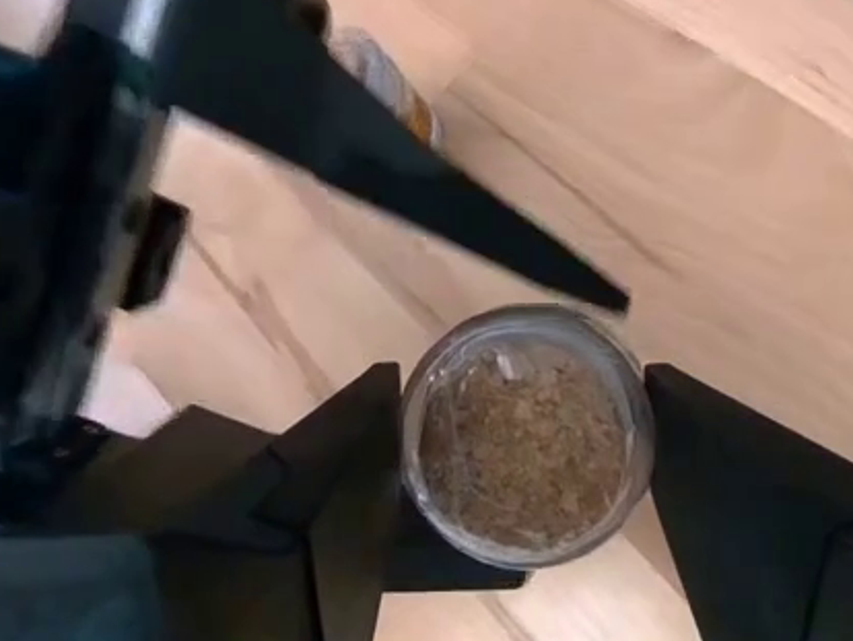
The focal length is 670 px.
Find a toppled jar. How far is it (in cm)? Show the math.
Pixel: (526, 433)
Edge pixels: (528, 306), (528, 567)
Apparent size = 567 - 306 = 261 px
Actual size ~ 3.7 cm
Distance from the camera = focal length * actual size / apparent size = 670 * 3.7 / 261 = 9.5 cm
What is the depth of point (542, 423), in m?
0.09
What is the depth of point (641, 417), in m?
0.09
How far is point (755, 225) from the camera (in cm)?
21.3
